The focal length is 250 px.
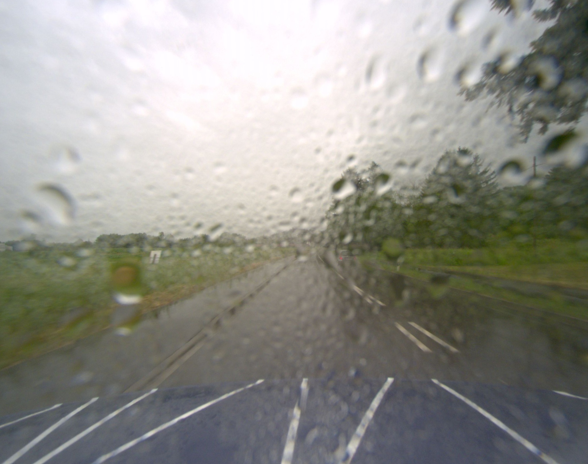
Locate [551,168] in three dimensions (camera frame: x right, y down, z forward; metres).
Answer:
(57.22, -13.89, 54.29)

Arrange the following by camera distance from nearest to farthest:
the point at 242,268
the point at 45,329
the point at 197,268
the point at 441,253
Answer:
the point at 45,329, the point at 197,268, the point at 242,268, the point at 441,253

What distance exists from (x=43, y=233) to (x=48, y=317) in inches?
67.1

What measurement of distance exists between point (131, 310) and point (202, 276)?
5.61 m

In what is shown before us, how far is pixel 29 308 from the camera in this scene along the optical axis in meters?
4.95

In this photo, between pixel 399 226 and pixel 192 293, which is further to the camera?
pixel 399 226

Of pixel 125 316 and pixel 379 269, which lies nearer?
pixel 125 316

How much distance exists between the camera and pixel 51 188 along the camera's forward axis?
436cm

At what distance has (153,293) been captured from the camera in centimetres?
805

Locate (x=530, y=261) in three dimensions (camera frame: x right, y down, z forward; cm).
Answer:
(2326, 286, 2337)

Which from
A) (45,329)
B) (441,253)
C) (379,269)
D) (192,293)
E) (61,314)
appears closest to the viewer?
(45,329)

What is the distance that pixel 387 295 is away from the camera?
8.44 m

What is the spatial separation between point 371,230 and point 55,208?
49937 millimetres

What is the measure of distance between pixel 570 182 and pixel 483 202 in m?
21.5

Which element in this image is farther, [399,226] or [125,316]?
[399,226]

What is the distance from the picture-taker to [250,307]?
21.8 ft

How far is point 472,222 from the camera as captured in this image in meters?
45.1

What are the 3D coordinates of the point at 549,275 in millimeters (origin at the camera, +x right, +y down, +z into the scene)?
(15486, 2616, 14278)

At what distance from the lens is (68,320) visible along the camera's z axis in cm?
501

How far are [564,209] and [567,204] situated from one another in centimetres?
135

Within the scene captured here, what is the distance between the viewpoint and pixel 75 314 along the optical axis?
522cm

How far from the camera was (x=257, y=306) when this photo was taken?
7141 mm

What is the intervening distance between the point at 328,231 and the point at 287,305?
55388 millimetres
